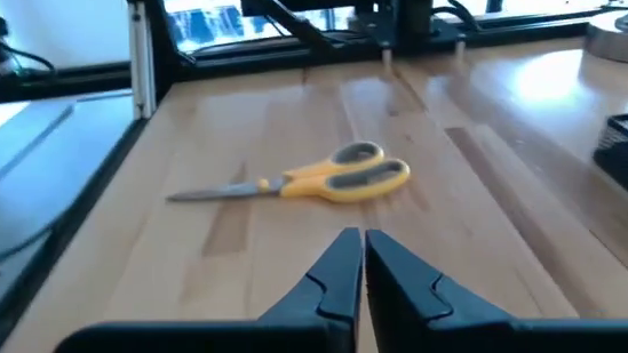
Can you tell if the spot at 498,110 is more than 30 inches away from the camera? Answer in JSON.
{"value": false}
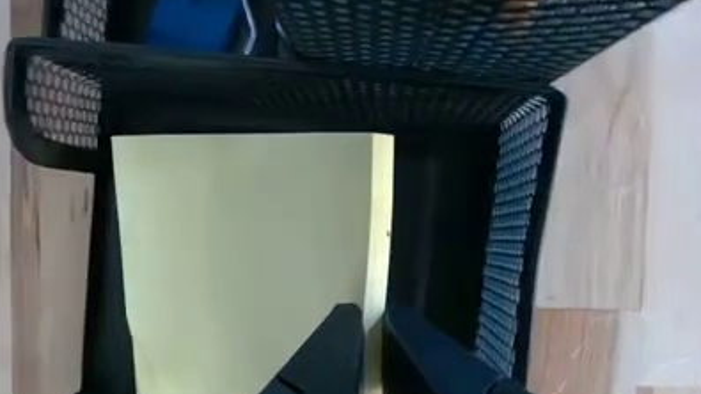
Can you tell if the spot at 588,229 is more than 3 inches away from the camera? Answer in JSON.
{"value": true}
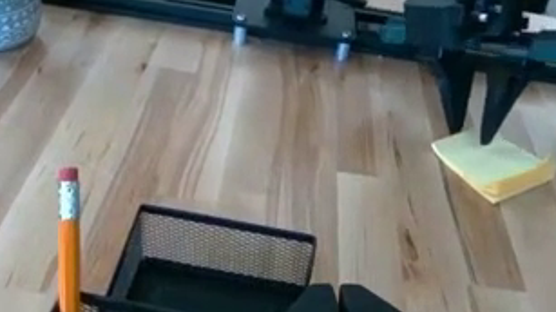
Can you tell if the spot at 62,0 is more than 60 inches away from the camera? Answer in JSON.
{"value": false}
